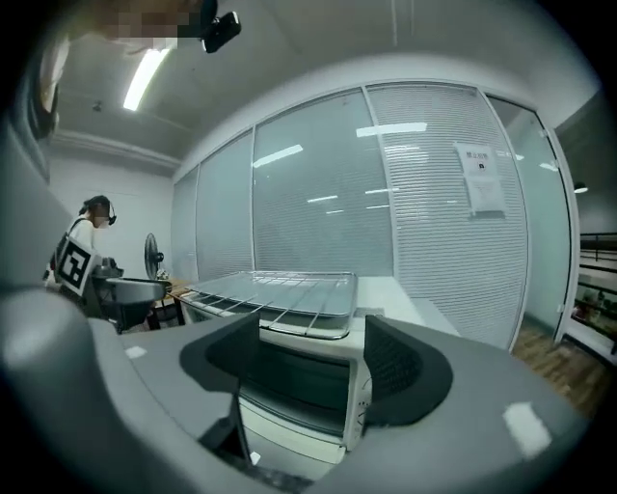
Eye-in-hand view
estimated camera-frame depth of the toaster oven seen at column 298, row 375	33.9 centimeters.
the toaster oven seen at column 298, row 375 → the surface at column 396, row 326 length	44.3 centimeters.
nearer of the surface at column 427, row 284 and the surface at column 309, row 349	The surface at column 309, row 349.
